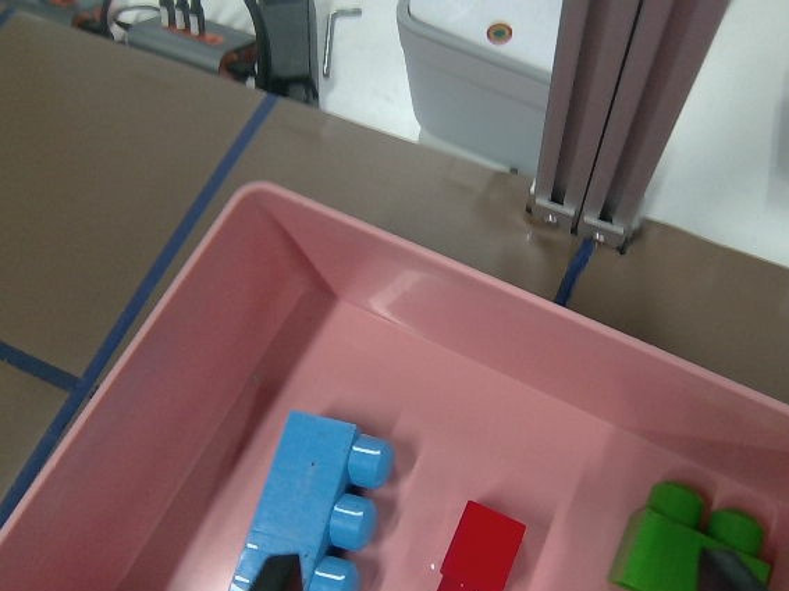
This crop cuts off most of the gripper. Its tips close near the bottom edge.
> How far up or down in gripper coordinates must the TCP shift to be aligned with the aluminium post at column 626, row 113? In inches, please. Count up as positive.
5.6
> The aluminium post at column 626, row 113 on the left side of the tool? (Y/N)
N
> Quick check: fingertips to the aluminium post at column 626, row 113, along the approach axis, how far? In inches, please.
6.0
